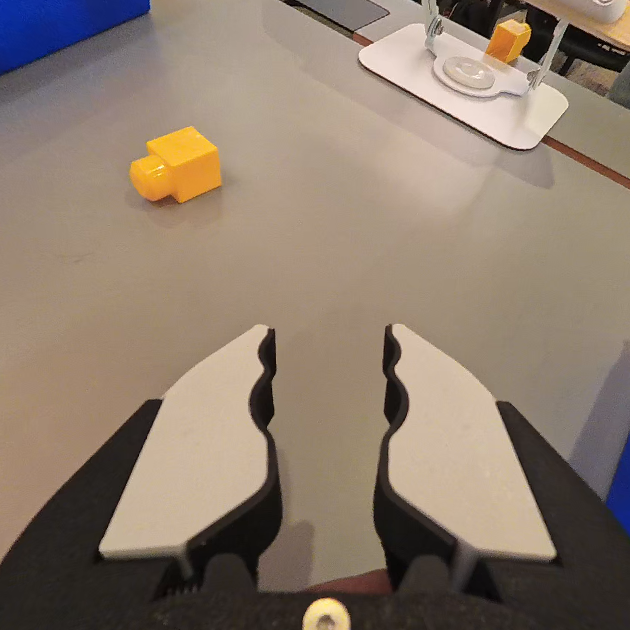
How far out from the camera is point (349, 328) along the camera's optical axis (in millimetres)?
262

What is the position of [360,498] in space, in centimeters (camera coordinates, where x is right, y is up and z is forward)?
(2.5, -10.1, 19.8)

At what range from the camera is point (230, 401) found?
91 mm

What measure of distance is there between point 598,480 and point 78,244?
0.36m

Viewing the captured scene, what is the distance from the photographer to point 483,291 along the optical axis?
298mm

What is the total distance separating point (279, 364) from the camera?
0.24 meters

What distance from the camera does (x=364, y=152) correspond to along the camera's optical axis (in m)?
0.38

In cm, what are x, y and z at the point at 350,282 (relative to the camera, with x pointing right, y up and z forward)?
(2.7, 2.1, 28.5)

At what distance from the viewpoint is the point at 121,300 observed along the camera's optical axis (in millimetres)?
251

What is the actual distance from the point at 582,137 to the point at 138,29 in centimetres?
49.4

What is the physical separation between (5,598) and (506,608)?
7.0 cm

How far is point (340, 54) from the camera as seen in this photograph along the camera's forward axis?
1.565ft

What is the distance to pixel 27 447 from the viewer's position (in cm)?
19.4

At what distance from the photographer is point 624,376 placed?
267 millimetres

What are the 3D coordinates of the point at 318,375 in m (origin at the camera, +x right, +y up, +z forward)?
(0.003, -0.040, 0.238)
